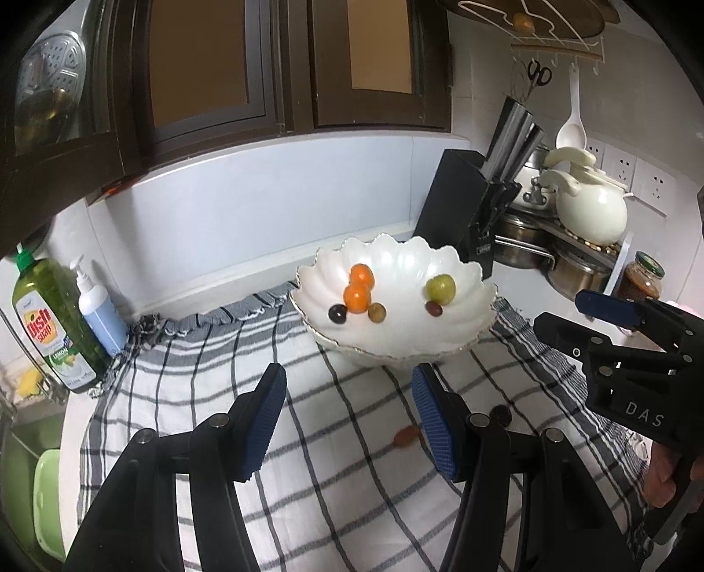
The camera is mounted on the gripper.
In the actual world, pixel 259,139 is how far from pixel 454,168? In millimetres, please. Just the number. 330
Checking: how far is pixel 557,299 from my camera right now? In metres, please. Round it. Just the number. 0.42
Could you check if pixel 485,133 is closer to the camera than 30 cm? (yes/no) No
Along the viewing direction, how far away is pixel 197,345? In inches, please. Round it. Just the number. 14
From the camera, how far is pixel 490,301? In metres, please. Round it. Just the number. 0.33
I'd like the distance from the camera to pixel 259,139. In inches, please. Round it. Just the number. 15
